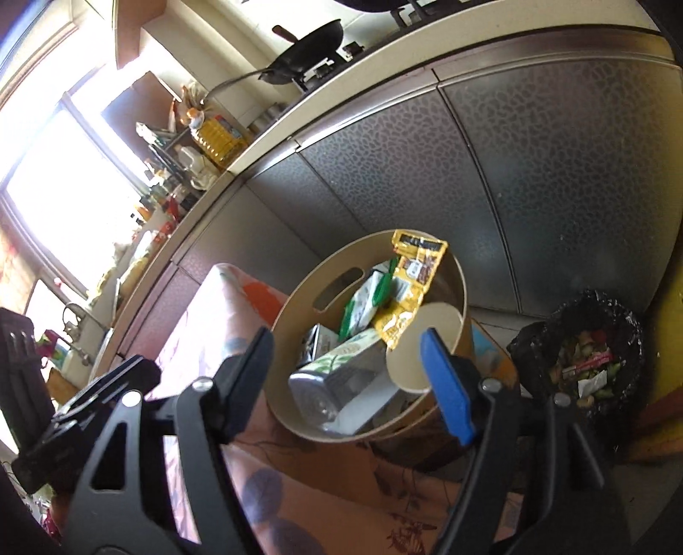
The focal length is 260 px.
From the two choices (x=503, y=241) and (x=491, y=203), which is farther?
(x=503, y=241)

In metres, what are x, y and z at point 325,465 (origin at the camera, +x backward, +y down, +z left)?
(-0.194, 0.182, 0.019)

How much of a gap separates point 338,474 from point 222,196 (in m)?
0.883

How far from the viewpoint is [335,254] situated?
0.312 meters

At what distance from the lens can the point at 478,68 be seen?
0.725ft

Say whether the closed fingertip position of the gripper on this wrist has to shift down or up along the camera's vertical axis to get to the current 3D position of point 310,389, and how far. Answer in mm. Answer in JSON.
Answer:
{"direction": "down", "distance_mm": 58}

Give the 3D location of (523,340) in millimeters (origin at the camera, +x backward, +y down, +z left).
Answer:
(-457, 152, -383)

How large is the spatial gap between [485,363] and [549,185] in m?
0.279

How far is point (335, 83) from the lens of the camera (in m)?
0.339

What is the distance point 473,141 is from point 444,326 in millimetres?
288

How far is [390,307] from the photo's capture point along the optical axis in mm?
245

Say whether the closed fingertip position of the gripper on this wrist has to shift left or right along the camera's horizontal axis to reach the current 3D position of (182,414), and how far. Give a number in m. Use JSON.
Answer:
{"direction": "left", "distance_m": 0.047}

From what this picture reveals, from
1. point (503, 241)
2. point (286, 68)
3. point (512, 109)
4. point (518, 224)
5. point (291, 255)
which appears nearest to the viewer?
point (512, 109)

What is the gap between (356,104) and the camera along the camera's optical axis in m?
0.378

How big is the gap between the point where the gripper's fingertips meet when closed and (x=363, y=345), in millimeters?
97

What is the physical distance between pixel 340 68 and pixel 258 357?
51.4 cm

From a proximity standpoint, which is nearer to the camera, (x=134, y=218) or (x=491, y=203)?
(x=491, y=203)

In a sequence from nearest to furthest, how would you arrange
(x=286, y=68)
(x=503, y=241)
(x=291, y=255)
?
(x=503, y=241) → (x=286, y=68) → (x=291, y=255)

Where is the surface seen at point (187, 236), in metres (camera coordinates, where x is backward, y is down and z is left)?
(-0.761, -0.112, 0.525)

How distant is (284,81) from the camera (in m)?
0.625

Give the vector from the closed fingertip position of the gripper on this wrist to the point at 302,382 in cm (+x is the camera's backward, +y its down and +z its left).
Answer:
(-6.5, 5.3, 3.5)

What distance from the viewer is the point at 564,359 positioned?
43.3 centimetres

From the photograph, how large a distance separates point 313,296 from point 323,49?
0.663 m

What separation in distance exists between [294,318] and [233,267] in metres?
0.233

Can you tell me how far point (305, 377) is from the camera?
0.634 ft

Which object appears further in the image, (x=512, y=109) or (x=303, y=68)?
(x=303, y=68)

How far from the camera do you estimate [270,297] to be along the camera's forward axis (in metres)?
0.510
